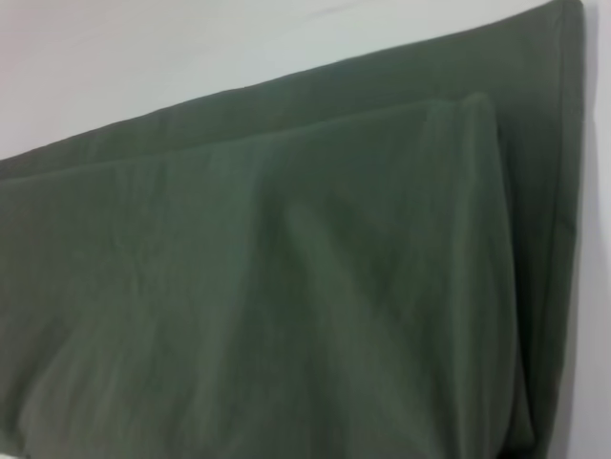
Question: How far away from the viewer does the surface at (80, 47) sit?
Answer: About 56.1 cm.

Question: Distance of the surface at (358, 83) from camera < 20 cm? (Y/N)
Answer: N.

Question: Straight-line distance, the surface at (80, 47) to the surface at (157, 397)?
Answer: About 39.2 cm.

